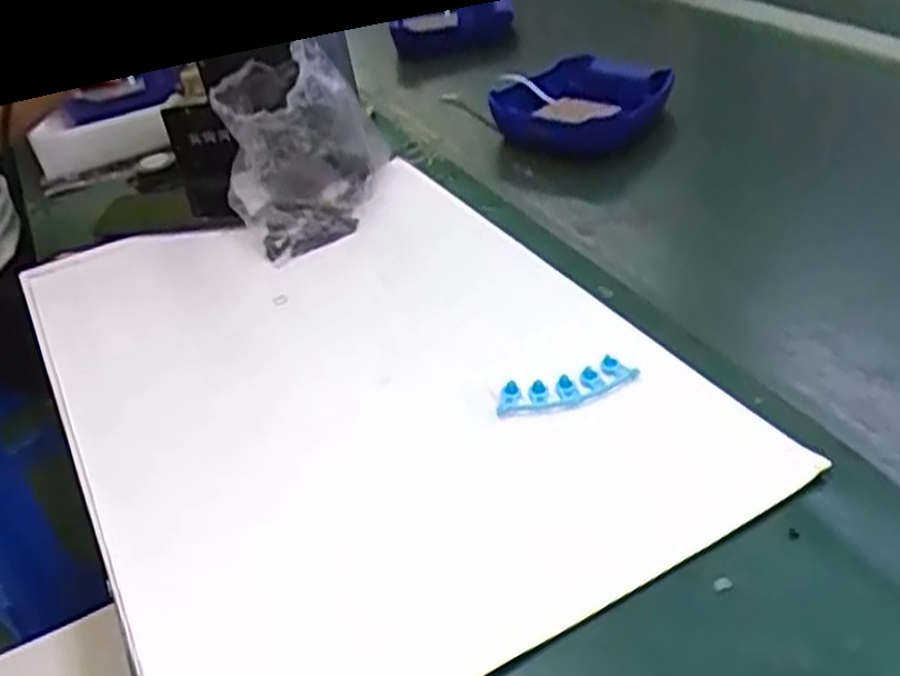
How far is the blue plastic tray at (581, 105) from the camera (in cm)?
96.4
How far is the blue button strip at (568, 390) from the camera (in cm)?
58.1
